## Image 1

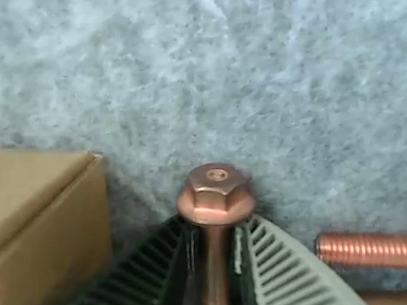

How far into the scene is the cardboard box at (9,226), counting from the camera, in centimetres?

8.3 centimetres

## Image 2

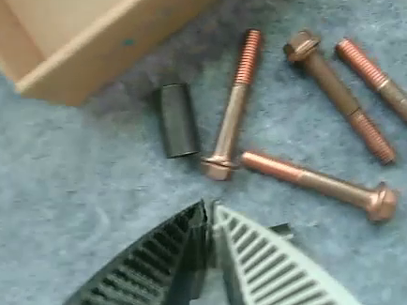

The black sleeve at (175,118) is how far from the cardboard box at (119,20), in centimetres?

5.2 centimetres

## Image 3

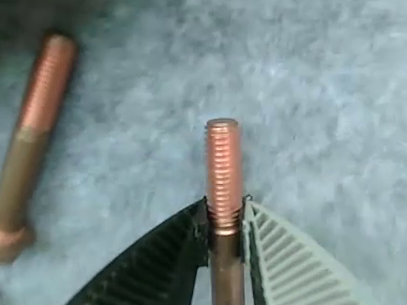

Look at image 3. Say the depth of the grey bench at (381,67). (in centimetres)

11.1 centimetres

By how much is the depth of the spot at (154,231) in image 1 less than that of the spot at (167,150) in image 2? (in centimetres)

9.6 centimetres

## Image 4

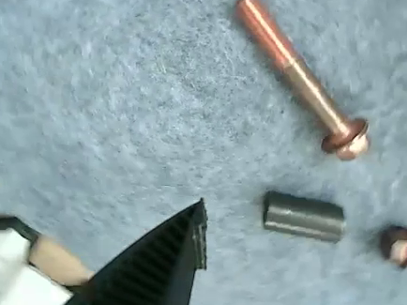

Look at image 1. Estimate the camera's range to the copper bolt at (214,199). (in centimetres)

10.5 centimetres

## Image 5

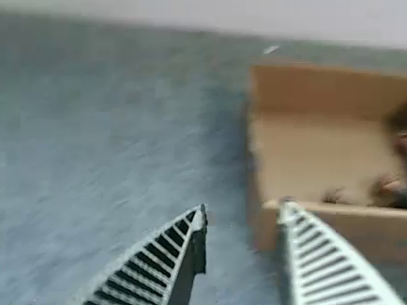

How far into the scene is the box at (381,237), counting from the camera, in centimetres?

25.4 centimetres

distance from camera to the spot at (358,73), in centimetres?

34.5 centimetres

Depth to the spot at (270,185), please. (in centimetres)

31.0 centimetres

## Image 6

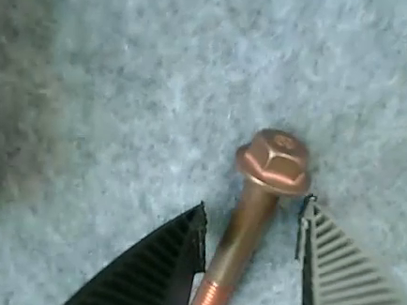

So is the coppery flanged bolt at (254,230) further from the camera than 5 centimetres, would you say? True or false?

true

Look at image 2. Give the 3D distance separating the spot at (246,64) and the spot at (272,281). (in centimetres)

13.3 centimetres

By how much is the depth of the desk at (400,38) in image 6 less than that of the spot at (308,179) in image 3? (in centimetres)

2.5 centimetres

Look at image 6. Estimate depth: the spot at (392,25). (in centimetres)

10.0 centimetres

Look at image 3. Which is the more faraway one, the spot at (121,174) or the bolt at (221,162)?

the spot at (121,174)

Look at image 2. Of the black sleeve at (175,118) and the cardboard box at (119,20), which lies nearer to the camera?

the cardboard box

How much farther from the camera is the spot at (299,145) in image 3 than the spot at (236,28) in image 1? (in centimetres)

2.2 centimetres

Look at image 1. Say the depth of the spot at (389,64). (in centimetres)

9.9 centimetres

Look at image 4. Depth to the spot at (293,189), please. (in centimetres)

19.1 centimetres

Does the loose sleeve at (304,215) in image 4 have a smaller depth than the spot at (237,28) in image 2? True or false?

true

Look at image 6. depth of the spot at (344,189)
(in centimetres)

12.0 centimetres

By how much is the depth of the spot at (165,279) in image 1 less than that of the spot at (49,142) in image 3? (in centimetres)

3.2 centimetres

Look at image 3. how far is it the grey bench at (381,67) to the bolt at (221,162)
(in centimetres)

5.0 centimetres

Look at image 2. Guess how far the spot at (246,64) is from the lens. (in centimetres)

20.5 centimetres

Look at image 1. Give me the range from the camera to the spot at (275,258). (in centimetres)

9.8 centimetres

